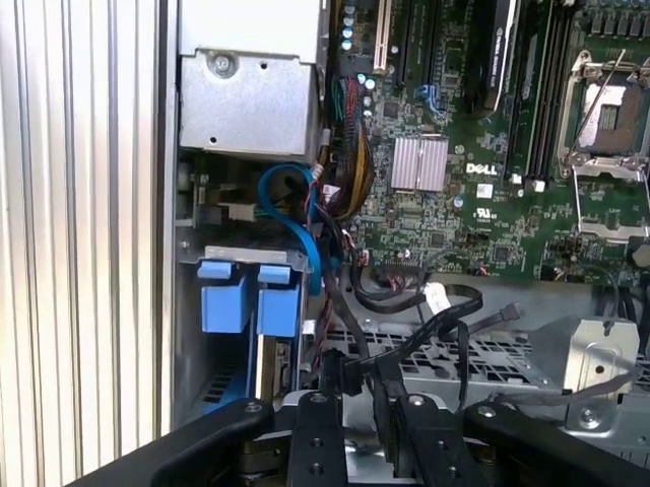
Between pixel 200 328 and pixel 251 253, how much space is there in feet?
0.279

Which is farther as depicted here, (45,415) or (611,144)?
(45,415)

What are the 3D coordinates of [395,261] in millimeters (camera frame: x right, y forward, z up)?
(61, 351, -11)

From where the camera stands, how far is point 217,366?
1.044 feet

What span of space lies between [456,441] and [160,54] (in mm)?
199

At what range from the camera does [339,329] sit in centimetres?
36.8

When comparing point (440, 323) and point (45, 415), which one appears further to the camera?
point (45, 415)

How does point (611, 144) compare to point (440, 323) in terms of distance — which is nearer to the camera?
point (440, 323)

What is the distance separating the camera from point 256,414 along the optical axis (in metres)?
0.105

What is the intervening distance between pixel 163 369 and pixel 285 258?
0.090 m

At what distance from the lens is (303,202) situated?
28.6cm

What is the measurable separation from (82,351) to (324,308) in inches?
10.32

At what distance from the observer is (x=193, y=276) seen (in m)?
0.243

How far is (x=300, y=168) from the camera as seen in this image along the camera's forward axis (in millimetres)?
254

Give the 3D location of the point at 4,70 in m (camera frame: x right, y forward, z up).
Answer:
(-0.280, 0.346, 0.155)

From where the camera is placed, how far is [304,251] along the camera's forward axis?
256 millimetres

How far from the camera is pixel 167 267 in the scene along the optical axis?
204 mm
